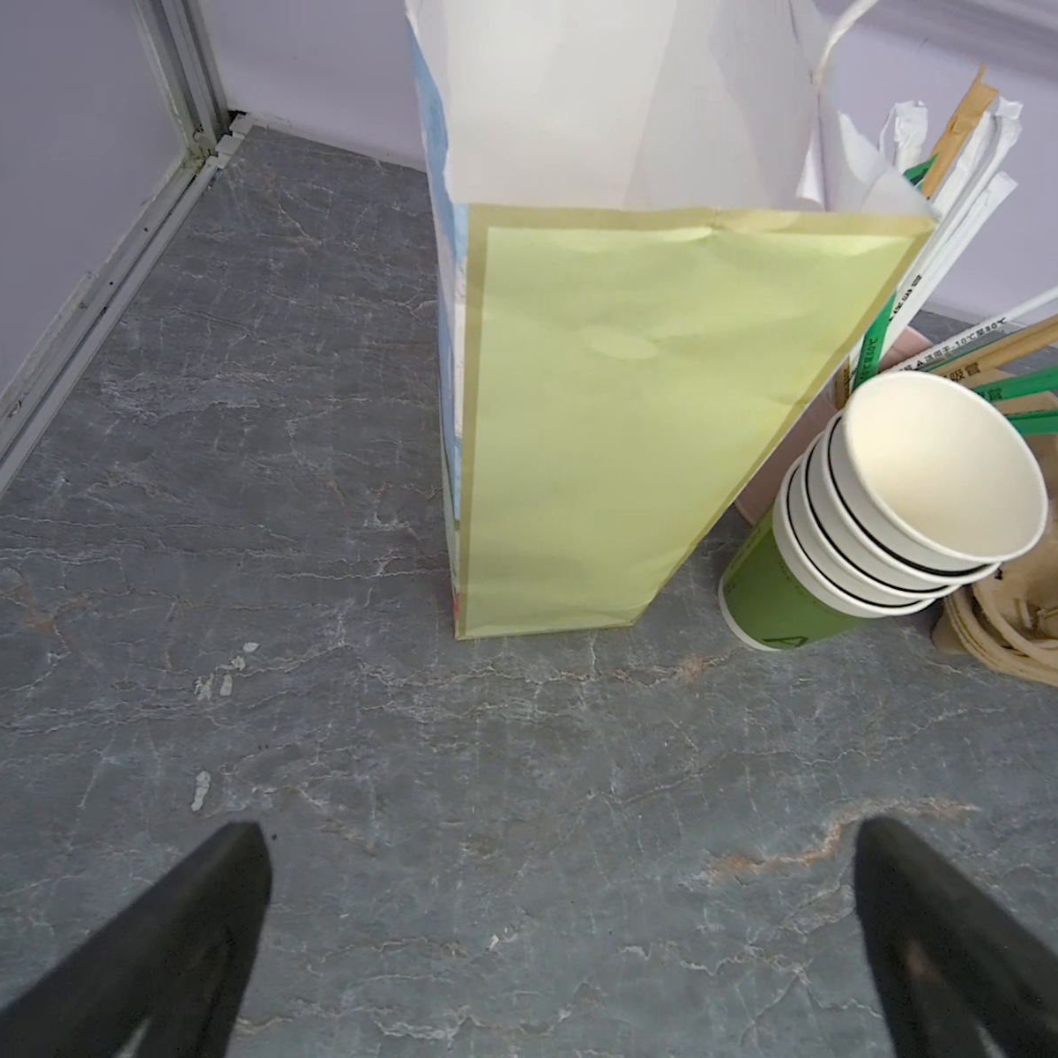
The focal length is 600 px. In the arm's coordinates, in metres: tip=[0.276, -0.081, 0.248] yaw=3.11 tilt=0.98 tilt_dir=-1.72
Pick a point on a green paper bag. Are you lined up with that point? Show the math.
Green paper bag: pixel (636, 413)
Spot straight below the gripper: (458, 874)
Error right in the image ≈ 0.033 m
Error up in the image ≈ 0.113 m
Image right, in the arm's axes = (cos(yaw), sin(yaw)) = (cos(3.11), sin(3.11)) = (-1.000, 0.032)
Image up, in the arm's axes = (-sin(yaw), cos(yaw)) = (-0.032, -1.000)
Move = error right × image right + error up × image up = 0.033 × (-1.000, 0.032) + 0.113 × (-0.032, -1.000) = (-0.037, -0.112) m
New position = tip + move = (0.276, -0.081) + (-0.037, -0.112) = (0.239, -0.193) m
Length of the move = √((-0.037)² + (-0.112)²) = 0.118 m
Lined up (within 0.02 m)? 0.118 ≥ 0.02, so no
